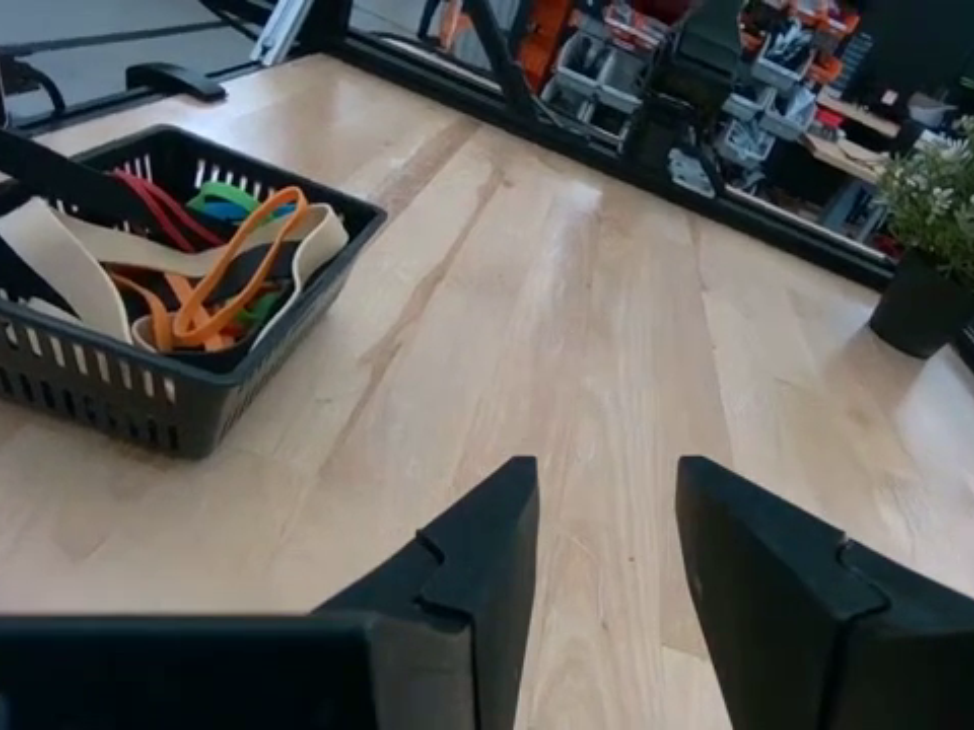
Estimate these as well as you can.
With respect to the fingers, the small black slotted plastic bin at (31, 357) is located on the left.
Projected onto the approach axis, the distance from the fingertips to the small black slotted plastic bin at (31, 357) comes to 10 centimetres.
